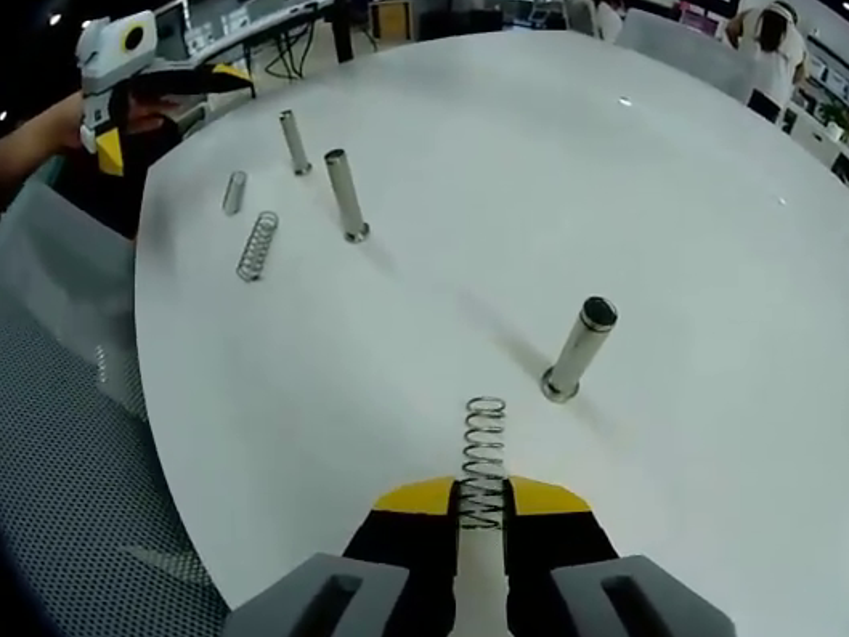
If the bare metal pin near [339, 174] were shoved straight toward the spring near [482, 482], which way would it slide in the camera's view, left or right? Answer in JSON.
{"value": "right"}
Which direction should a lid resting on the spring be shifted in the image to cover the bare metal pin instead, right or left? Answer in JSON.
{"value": "left"}
